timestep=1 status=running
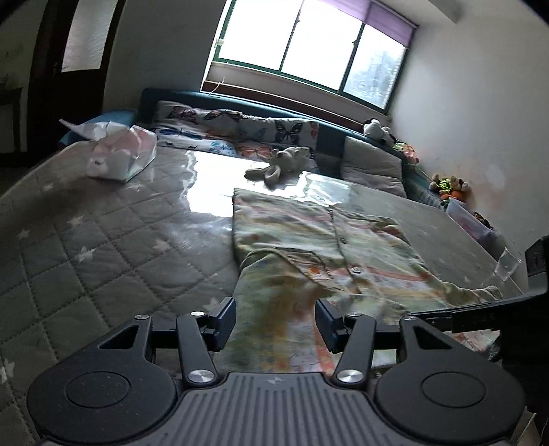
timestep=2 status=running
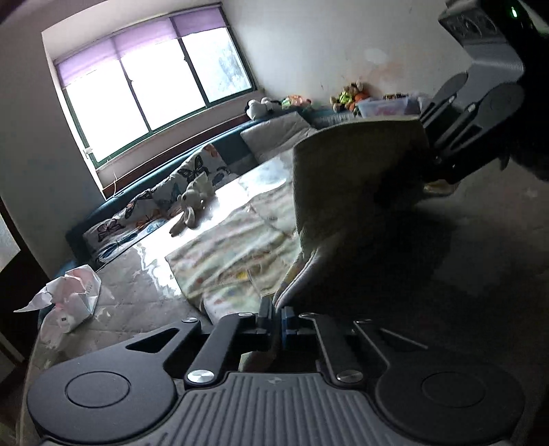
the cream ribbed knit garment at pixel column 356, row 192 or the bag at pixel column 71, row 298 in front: The cream ribbed knit garment
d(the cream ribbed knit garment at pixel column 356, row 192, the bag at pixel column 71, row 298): 44.6 centimeters
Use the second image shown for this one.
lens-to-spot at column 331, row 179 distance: 16.3 centimeters
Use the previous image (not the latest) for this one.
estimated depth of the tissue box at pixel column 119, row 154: 32.2 centimeters
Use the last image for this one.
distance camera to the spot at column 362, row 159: 15.7 centimeters
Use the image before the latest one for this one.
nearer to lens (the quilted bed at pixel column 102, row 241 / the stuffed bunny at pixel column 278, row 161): The quilted bed
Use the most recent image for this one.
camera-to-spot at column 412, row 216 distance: 26.6 centimeters
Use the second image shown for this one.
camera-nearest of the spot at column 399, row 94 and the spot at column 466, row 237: The spot at column 466, row 237
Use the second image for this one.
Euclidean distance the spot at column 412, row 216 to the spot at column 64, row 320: 55.3 centimeters
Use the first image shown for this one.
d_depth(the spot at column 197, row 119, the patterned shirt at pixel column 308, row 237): 111.3 centimeters
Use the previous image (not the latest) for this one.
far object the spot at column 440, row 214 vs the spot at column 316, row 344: The spot at column 440, row 214
